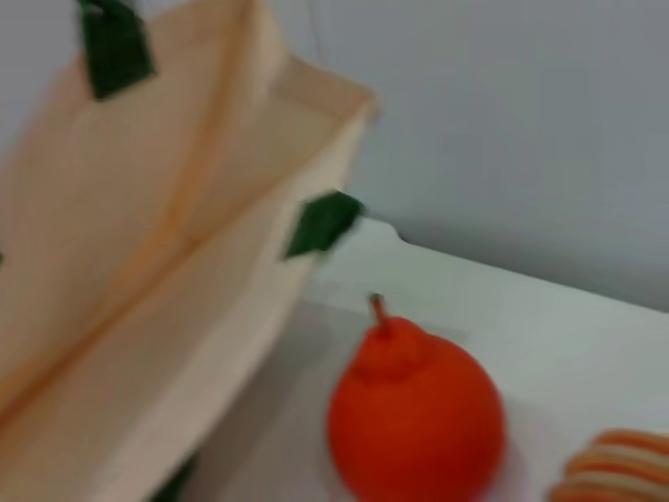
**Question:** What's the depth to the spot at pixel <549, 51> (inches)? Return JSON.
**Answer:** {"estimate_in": 15.6}

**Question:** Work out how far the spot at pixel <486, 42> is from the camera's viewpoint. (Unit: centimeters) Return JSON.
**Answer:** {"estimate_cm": 42.4}

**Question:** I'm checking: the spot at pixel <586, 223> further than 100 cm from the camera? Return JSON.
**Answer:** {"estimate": false}

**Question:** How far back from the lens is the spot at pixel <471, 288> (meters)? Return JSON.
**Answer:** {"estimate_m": 0.462}

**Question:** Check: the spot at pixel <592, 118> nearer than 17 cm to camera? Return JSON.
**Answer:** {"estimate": false}

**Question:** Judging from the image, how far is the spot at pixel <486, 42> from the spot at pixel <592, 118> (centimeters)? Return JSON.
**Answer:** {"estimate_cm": 8.6}

